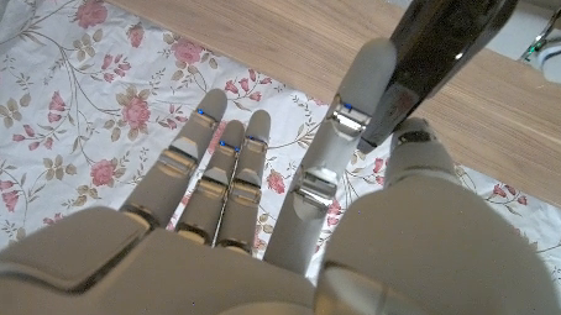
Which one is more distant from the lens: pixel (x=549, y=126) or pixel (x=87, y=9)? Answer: pixel (x=87, y=9)
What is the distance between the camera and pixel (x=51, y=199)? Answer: 49.3 cm
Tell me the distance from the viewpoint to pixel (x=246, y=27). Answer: 46.3 cm
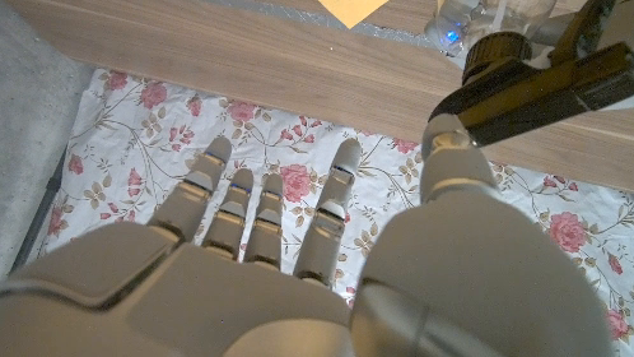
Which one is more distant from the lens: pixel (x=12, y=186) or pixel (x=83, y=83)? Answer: pixel (x=83, y=83)
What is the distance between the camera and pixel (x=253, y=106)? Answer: 64.5 cm
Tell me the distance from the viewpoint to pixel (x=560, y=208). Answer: 65.7 cm
